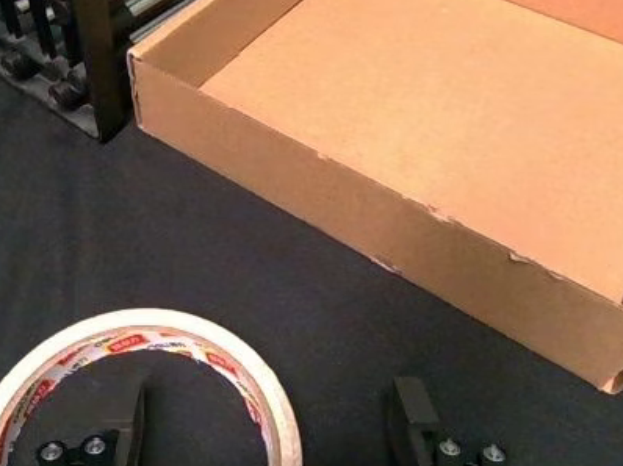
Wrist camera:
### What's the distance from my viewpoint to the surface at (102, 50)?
21.9 centimetres

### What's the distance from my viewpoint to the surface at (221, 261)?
21.8 centimetres

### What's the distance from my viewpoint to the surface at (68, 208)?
22.6 centimetres

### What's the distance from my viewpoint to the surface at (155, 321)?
19.1 centimetres

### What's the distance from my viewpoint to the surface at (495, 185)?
25.4 centimetres

